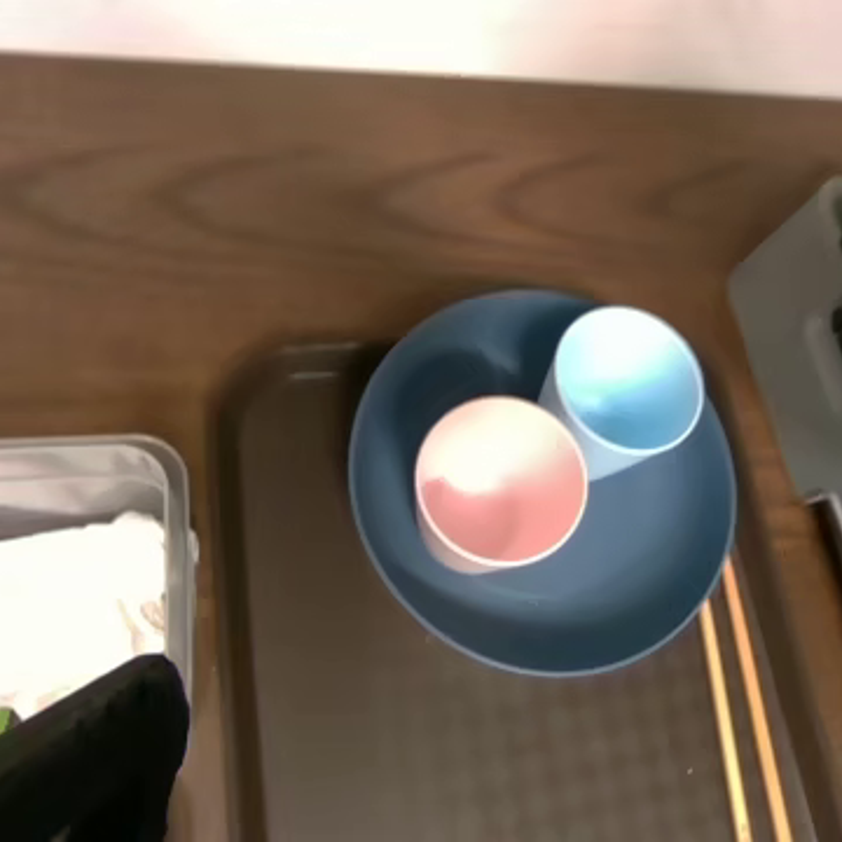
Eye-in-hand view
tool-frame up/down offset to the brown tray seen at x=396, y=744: down by 23 cm
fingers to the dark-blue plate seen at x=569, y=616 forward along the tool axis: 24 cm
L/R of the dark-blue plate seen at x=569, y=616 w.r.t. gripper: right
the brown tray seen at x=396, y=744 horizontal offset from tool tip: left by 6 cm
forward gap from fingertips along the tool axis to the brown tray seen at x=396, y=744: 19 cm
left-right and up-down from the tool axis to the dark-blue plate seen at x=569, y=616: right by 2 cm, down by 20 cm
